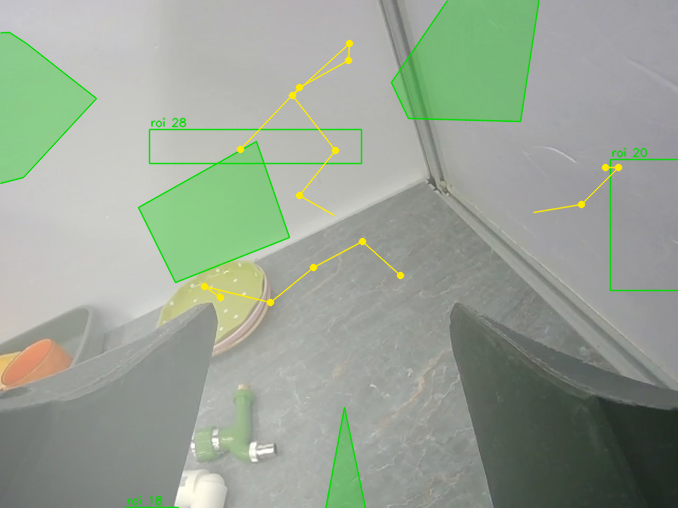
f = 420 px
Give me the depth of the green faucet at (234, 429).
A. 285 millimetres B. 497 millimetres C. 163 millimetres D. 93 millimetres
B.
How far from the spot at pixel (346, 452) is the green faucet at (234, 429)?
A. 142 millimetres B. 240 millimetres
A.
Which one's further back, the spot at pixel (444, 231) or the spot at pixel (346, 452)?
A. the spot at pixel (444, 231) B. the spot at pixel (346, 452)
A.
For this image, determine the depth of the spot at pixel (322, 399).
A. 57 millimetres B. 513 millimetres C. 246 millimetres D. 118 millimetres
B.
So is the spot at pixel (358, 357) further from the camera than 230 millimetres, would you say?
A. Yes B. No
A.
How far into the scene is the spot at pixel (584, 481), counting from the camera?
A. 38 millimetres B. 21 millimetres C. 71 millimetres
C.
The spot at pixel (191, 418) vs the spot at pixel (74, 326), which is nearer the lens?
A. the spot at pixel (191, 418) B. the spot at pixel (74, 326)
A.
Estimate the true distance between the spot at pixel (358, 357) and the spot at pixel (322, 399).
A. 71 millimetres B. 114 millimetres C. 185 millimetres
A.
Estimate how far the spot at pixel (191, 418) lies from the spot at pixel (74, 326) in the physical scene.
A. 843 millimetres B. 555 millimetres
A.
